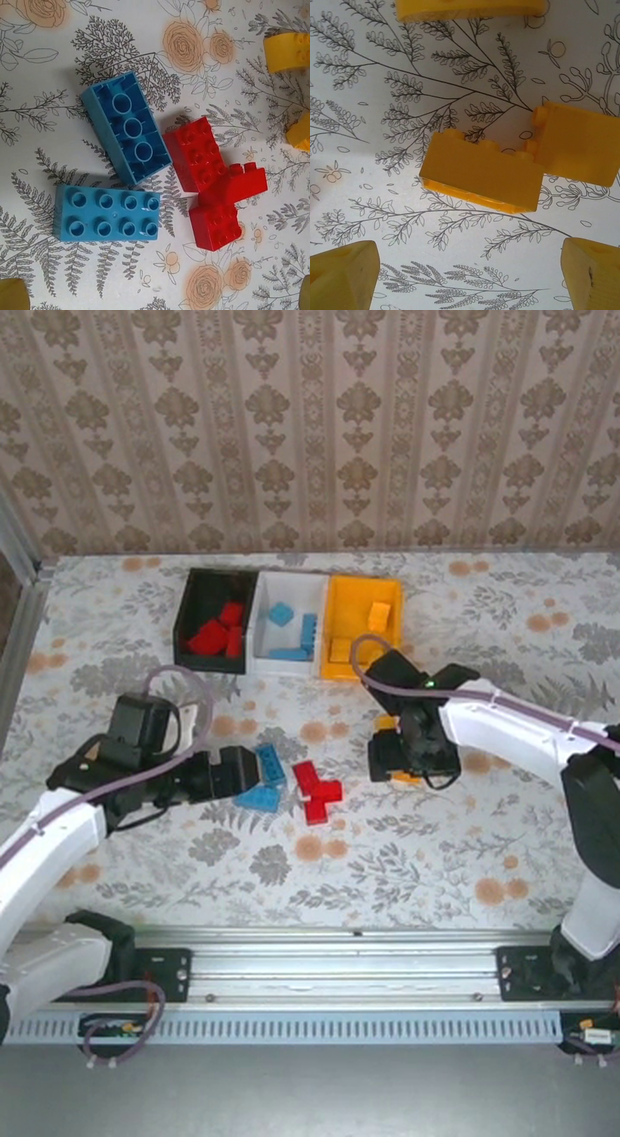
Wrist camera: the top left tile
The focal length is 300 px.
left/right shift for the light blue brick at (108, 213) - Left: 3.2 cm
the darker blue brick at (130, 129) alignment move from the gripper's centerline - Left: 2.0 cm; up: 2.0 cm
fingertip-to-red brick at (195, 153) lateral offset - Right: 2.4 cm
